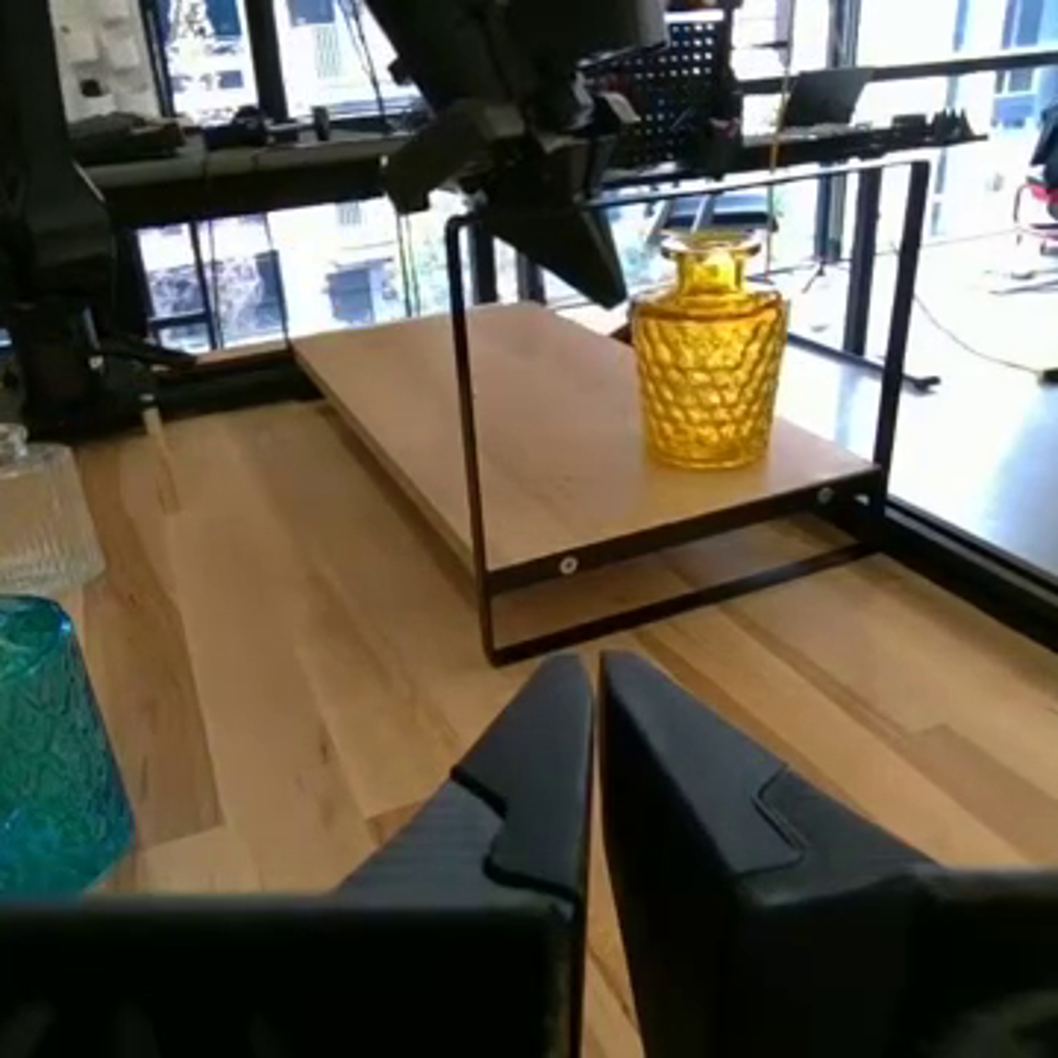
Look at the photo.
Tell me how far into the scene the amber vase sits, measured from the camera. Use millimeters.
433
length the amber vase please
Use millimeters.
108
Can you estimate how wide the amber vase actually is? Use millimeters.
67
